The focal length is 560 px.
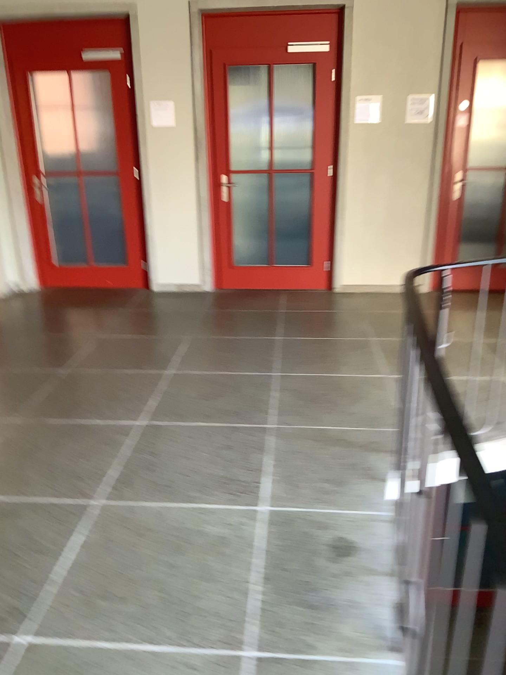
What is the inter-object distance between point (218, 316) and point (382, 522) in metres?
2.78

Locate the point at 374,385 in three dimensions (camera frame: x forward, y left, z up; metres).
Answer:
(3.34, -0.71, -0.29)

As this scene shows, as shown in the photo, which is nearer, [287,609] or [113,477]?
[287,609]

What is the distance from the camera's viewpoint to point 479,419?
2.91 metres

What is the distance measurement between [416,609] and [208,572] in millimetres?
760

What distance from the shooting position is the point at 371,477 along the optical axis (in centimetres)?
246

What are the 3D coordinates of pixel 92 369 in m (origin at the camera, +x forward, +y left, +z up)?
(3.69, 1.06, -0.22)

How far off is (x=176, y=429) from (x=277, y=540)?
38.4 inches

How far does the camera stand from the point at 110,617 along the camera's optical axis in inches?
69.6

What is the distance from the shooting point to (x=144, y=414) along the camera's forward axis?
10.0ft

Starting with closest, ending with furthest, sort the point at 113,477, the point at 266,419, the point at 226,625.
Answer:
the point at 226,625, the point at 113,477, the point at 266,419

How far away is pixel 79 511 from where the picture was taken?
7.45 feet

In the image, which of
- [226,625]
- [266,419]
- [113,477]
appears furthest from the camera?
[266,419]

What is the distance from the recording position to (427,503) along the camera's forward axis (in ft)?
4.73

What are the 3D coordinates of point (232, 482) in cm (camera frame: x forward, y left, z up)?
(244, 10, -64)

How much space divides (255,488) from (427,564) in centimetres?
116

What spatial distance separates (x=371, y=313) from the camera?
4656 millimetres

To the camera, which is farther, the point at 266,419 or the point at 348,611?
the point at 266,419

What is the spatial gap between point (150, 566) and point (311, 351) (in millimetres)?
2180

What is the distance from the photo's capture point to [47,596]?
6.09ft

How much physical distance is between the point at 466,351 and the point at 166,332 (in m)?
2.19

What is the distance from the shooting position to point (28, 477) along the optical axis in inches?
99.1
